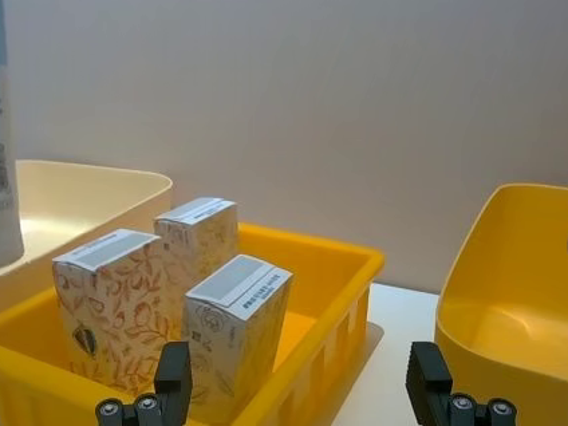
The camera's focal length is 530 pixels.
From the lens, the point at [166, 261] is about 14.9in away.
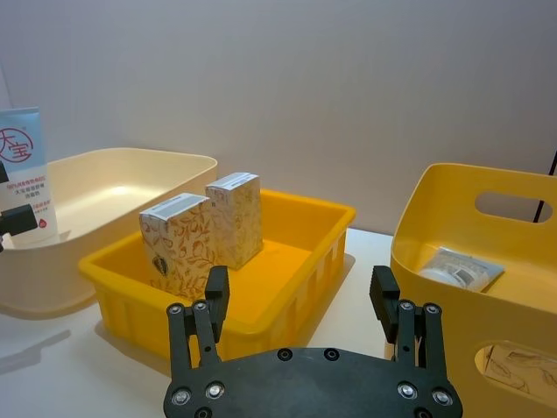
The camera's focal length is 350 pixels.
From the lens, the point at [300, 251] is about 17.6in away.
